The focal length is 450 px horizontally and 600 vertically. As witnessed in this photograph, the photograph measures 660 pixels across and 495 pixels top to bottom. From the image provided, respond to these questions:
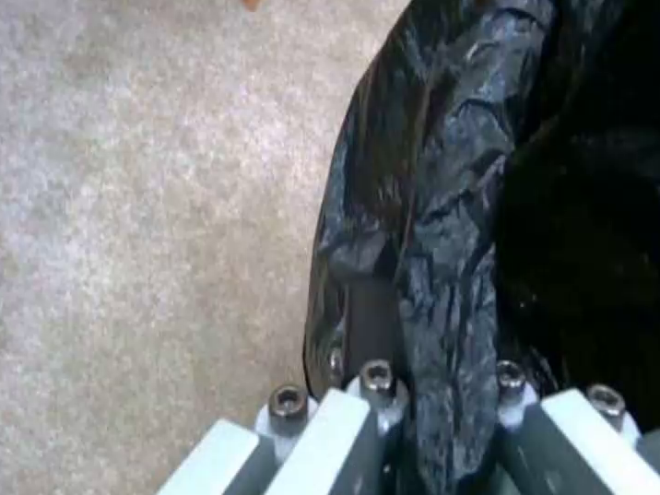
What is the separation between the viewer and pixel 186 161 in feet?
1.673

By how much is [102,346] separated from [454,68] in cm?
36.5

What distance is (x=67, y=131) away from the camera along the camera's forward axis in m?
0.486

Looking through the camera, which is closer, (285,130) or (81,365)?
(81,365)

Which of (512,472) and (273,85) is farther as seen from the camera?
(273,85)

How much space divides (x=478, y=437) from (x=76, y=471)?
13.55 inches

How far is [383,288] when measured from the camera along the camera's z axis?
123 mm

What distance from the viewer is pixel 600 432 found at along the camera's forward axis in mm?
75

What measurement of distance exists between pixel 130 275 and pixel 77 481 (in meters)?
0.139

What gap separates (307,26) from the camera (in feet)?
2.312

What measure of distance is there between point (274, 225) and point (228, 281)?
0.250ft

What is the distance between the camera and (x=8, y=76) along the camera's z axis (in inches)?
19.65

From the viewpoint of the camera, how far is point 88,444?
0.353m

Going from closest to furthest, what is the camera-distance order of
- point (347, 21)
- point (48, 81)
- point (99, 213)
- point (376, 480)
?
point (376, 480)
point (99, 213)
point (48, 81)
point (347, 21)

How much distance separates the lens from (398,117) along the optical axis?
0.138 metres

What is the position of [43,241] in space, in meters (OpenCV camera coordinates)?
(-0.249, -0.003, 0.422)

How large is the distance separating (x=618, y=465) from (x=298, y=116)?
1.829ft

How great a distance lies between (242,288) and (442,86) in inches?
14.25

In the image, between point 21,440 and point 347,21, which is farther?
point 347,21

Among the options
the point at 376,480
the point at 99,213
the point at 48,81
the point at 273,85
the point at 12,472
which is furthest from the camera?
the point at 273,85

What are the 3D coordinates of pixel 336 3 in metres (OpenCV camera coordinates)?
(0.015, -0.301, 0.760)

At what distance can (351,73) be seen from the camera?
0.679 meters

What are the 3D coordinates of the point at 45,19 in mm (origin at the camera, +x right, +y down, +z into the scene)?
(-319, -193, 552)
